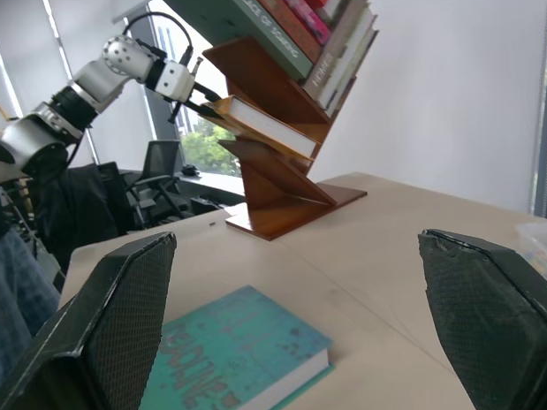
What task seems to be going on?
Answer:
Robot arms seem to be handling books at a small wooden bookshelf.
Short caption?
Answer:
Robot arm at a tilted bookshelf
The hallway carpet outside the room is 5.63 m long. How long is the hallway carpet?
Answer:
The hallway carpet is 5.63 m long.
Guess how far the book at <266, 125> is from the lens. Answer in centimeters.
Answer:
The book at <266, 125> lies at roughly 51.1cm from the camera.
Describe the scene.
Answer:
A robot arm reaches toward a slanted wooden bookshelf holding several books on a pale table. A teal book lies flat on the table in front, between two dark gripper fingers. Behind are an office chair, a window and a white wall.
